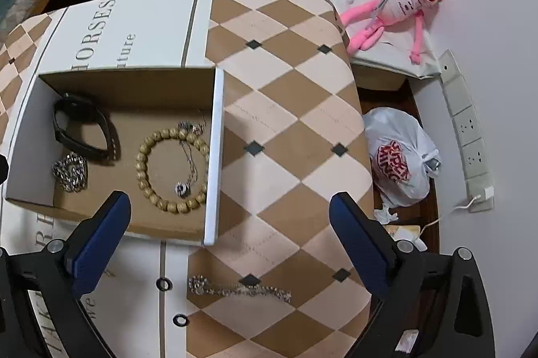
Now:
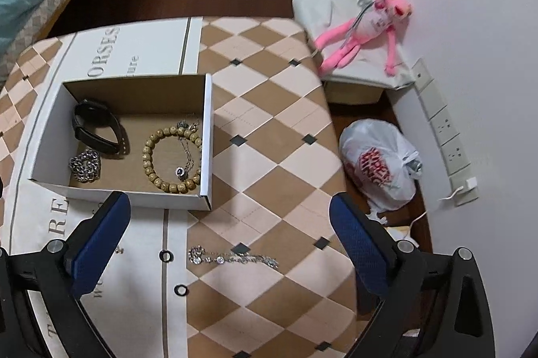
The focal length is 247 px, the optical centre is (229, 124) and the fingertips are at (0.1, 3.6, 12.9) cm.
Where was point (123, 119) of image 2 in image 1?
[114, 115]
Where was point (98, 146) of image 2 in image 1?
[82, 152]
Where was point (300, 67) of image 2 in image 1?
[331, 56]
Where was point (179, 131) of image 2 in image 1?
[180, 135]
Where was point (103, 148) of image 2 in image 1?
[88, 154]
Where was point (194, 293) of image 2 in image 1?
[195, 323]
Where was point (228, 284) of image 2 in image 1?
[232, 317]
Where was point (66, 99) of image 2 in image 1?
[45, 94]
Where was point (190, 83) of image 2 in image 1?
[195, 77]
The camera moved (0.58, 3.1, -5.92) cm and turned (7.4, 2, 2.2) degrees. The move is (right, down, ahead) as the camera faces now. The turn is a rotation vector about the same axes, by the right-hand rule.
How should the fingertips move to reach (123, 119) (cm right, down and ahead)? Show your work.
In image 1: (114, 115)
Lens distortion: small
Corrected for the turn = (114, 115) rotated by (-7.4, -2, -2.2) degrees = (103, 152)
Parallax in y = 152 − 119 = 33 px
Pixels from centre = 152 − 124 = 28 px
Depth = (focal length × move down − pixels from centre × move ahead) ÷ parallax = (247 × 3.1 − 28 × (-5.92)) ÷ 33 = (765.7 − (-165.76)) ÷ 33 = 931.46 ÷ 33 = 28.2 cm
Right of the camera ≈ -12.9 cm
Down from the camera ≈ -0.6 cm
From the fingertips = (right, down, depth) − fingertips = (-12.9, -0.6, 28.2) − (0.1, 3.6, 12.9) = (-13.0, -4.2, 15.3) cm
Would closing now pinch that exact spot? no
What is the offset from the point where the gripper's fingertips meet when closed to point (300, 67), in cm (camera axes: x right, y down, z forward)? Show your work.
In image 1: (331, 56)
Lens distortion: too large to triangulate
Depth by eye ≈ 33.0 cm
Right of the camera ≈ 10.0 cm
Down from the camera ≈ -8.0 cm
From the fingertips = (right, down, depth) − fingertips = (10.0, -8.0, 33.0) − (0.1, 3.6, 12.9) = (9.9, -11.6, 20.1) cm
Would closing now pinch that exact spot? no
